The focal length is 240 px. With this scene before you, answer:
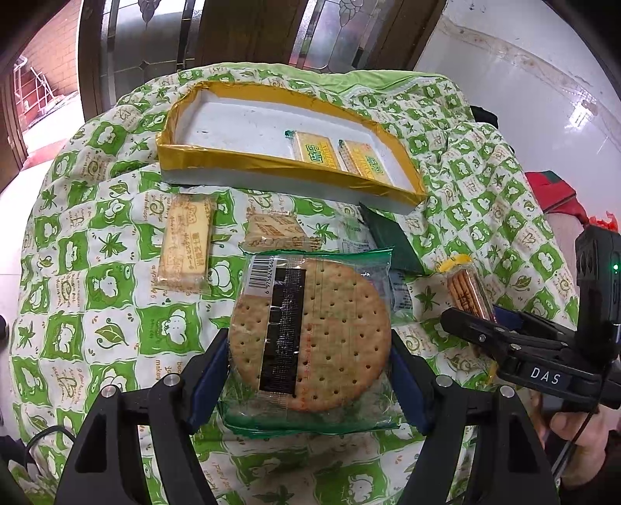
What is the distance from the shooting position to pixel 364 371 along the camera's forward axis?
0.091 m

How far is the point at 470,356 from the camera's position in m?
0.193

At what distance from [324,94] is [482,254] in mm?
354

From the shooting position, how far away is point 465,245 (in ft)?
0.831

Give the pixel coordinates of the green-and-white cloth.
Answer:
(97,280)

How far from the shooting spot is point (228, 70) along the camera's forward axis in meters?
0.282

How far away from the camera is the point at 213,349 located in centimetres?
9.2

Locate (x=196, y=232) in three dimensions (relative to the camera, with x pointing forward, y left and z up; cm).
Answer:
(16.8, 8.5, 2.7)

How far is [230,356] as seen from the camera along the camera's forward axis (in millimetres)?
97

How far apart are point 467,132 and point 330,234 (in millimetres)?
384

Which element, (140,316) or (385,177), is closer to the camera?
(140,316)

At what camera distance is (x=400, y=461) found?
11.0 centimetres

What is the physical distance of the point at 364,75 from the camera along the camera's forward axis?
1.515ft

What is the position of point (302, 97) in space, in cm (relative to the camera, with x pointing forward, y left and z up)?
(28.8, 0.6, 25.4)

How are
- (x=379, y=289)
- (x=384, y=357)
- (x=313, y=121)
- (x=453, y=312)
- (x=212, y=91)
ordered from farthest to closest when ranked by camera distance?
1. (x=313, y=121)
2. (x=212, y=91)
3. (x=453, y=312)
4. (x=379, y=289)
5. (x=384, y=357)

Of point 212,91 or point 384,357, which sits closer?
point 384,357

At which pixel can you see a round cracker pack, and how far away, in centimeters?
[311,338], 9.9 centimeters

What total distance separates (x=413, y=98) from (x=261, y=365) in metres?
0.622

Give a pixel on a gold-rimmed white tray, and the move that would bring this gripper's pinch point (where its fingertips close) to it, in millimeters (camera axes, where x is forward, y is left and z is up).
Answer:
[241,163], offset (48, 54, 121)

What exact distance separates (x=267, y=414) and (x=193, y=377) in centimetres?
3.5
